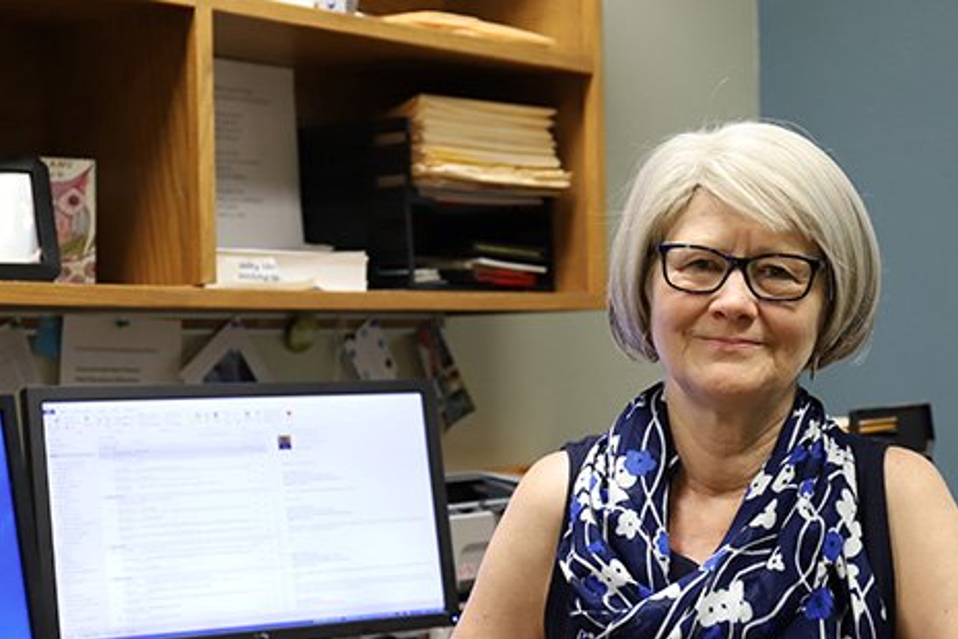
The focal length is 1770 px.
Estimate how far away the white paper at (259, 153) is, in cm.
267.0
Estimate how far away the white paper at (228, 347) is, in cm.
270.9
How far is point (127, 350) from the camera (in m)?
2.568
